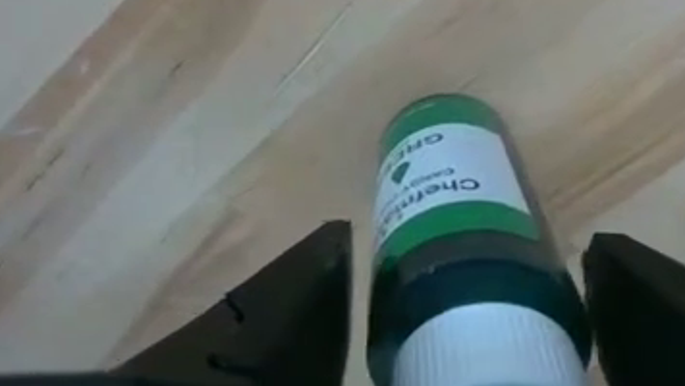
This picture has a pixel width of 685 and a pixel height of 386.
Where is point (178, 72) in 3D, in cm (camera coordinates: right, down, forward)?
(-4.1, -3.1, 16.2)

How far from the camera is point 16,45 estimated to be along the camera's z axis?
6.32 inches

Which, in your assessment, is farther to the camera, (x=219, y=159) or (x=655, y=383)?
(x=219, y=159)

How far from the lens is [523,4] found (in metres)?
0.15

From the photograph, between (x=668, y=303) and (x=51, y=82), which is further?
(x=51, y=82)

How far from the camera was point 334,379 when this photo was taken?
0.312ft

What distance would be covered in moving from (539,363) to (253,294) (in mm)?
36

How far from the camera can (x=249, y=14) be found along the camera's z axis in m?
0.15

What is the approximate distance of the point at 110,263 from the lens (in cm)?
18.9

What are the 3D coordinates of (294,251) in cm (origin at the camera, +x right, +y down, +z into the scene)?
(-0.7, 0.9, 9.6)

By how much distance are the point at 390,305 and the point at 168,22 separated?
0.331 ft

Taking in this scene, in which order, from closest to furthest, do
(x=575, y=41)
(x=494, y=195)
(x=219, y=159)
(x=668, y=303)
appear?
(x=668, y=303)
(x=494, y=195)
(x=575, y=41)
(x=219, y=159)

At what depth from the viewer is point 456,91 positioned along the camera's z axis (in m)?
0.16

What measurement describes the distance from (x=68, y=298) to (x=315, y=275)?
5.23 inches

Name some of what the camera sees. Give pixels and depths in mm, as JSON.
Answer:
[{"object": "green food coloring bottle", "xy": [448, 207], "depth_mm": 101}]

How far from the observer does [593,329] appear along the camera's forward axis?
0.09 meters

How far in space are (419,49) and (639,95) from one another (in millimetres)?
60

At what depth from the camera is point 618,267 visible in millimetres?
85
